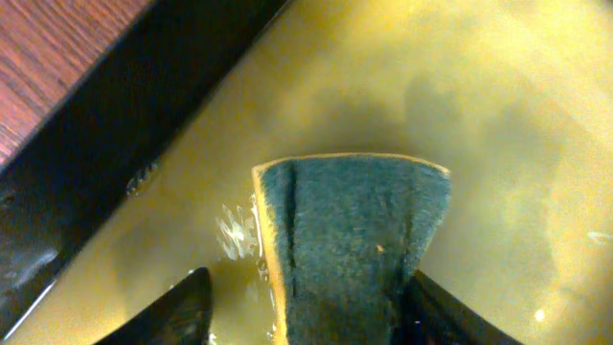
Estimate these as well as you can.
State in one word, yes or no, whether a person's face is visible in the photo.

No

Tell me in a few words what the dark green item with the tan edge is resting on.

A shiny yellowish surface

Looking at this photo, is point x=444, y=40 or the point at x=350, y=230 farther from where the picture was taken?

point x=444, y=40

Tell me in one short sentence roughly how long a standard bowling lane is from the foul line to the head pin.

It is about 18 metres (60 feet) from the foul line to the head pin.

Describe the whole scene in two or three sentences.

A blurry close-up shows a dark green, soft-looking item with a tan edge on a shiny yellowish surface. Dark, out-of-focus shapes, probably gripper fingertips, sit on either side of it at the bottom. A thick black band crosses the upper left, with a reddish-brown, wood-like surface beyond it.

